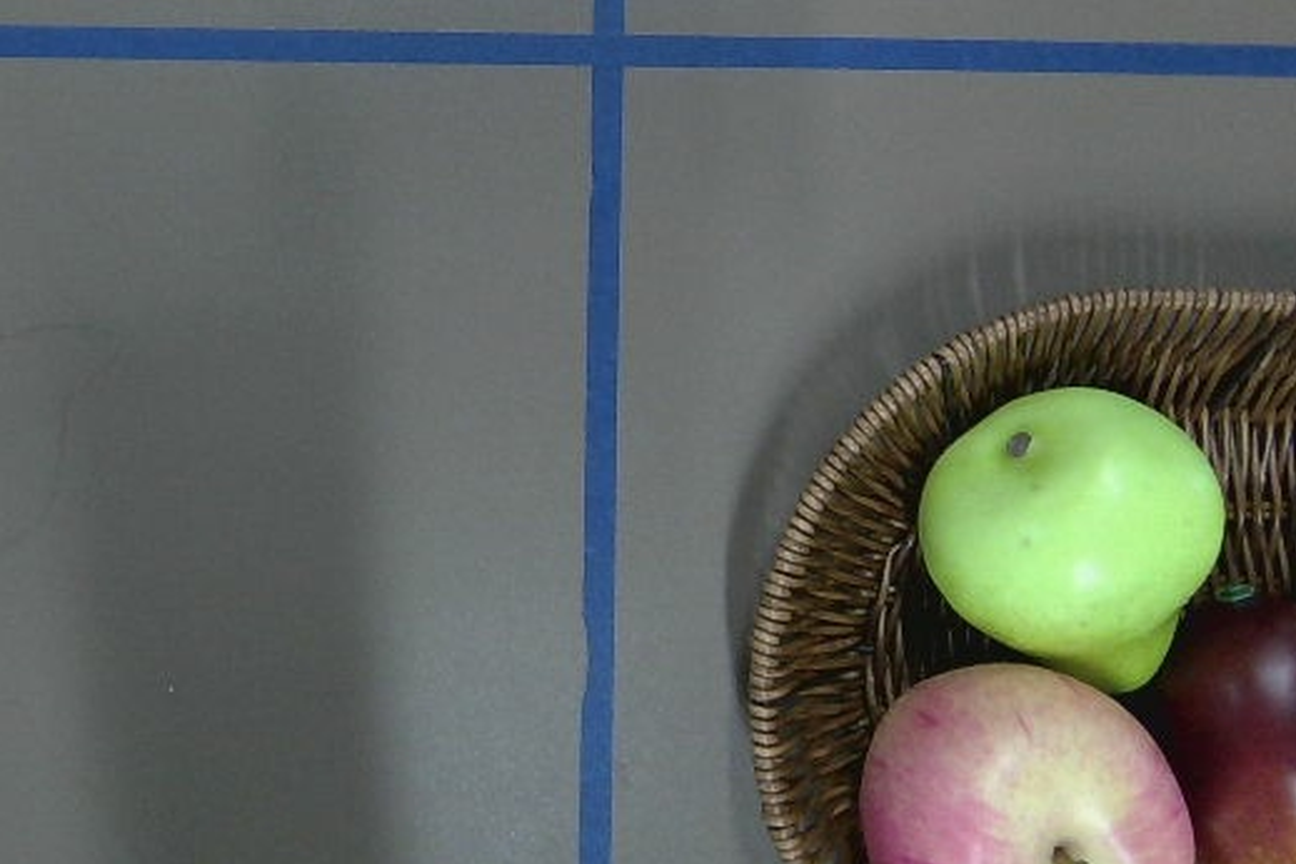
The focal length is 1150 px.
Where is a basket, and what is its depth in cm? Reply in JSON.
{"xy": [855, 625], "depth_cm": 35.6}
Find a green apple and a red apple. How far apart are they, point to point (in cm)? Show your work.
Green apple: at (1072, 513), depth: about 29.8 cm
Red apple: at (1017, 792), depth: about 28.7 cm
Gap across the image: about 7.1 cm
Depth gap = 29.8 - 28.7 = 1.1 cm
Total distance = sqrt(gap across the image^2 + depth gap^2) = sqrt(7.1^2 + 1.1^2) = 7.2 cm
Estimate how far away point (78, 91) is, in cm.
36.4
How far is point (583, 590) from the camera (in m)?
0.366
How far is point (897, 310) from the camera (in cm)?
36.8
